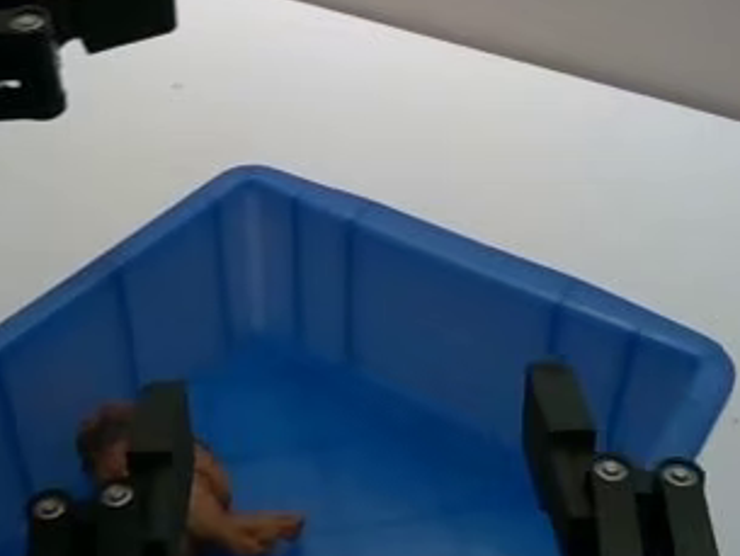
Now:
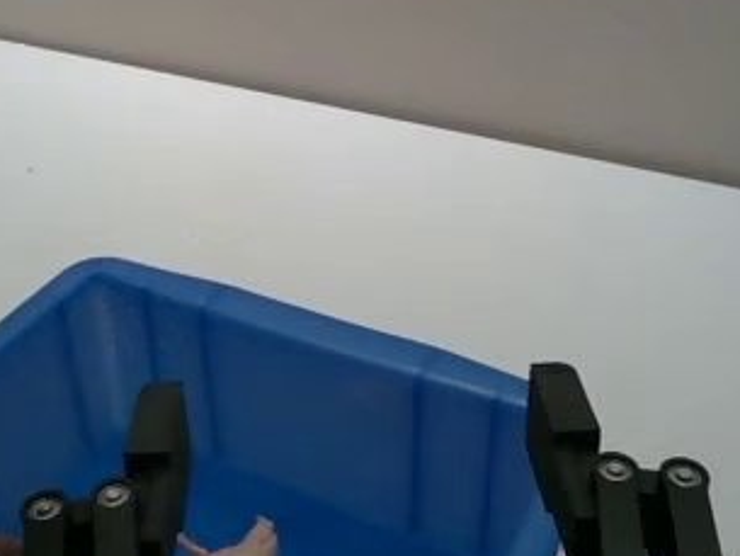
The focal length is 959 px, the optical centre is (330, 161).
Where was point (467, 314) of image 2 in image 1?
[597, 258]
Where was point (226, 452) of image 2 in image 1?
[357, 361]
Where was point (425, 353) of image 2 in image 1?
[565, 281]
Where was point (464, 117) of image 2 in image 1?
[606, 69]
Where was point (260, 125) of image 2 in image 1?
[401, 60]
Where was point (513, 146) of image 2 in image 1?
[654, 101]
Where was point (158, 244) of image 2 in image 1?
[297, 164]
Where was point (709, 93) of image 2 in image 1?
out of view
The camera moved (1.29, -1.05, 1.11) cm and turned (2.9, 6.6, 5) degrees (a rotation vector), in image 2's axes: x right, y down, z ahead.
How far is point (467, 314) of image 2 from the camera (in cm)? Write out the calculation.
In image 1: (597, 258)
Lens distortion: small
Without the rotation = (597, 258) rotated by (-2.9, -6.6, -5) degrees = (492, 286)
Disparity in y = 286 − 314 = -28 px
Pixels from centre = 286 − 161 = 125 px
Depth = (focal length × move down − pixels from centre × move ahead) ÷ disparity = (959 × (-1.05) − 125 × 1.11) ÷ (-28) = (-1006.95 − 138.75) ÷ (-28) = -1145.7 ÷ (-28) = 40.9 cm
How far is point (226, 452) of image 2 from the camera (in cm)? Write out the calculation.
In image 1: (357, 361)
Lens distortion: small
Without the rotation = (357, 361) rotated by (-2.9, -6.6, -5) degrees = (266, 414)
Disparity in x = 266 − 226 = 40 px
Pixels from centre = 266 − 330 = -64 px
Depth = (focal length × move right − pixels from centre × move ahead) ÷ disparity = (959 × 1.29 − (-64) × 1.11) ÷ 40 = (1237.11 − (-71.04)) ÷ 40 = 1308.15 ÷ 40 = 32.7 cm
